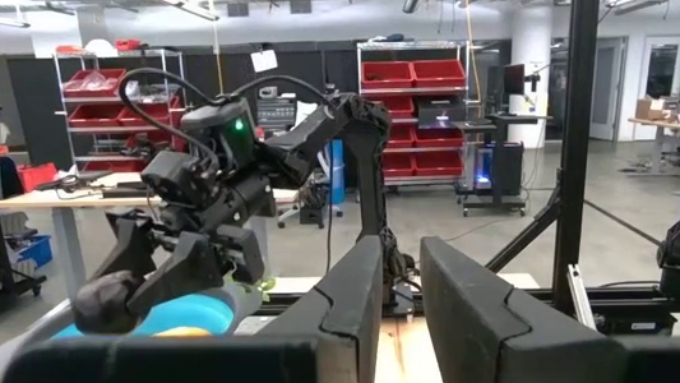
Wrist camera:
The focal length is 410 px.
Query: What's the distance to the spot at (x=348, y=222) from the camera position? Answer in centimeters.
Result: 402.8 cm.
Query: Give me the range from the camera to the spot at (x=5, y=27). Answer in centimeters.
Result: 513.9 cm.
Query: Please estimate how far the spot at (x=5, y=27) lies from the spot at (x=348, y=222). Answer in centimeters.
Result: 481.5 cm.
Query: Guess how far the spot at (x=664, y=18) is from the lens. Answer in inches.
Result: 190.8 in.
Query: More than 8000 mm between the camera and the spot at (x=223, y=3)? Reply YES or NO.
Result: NO.
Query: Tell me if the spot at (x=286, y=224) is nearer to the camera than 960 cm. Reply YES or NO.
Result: YES.
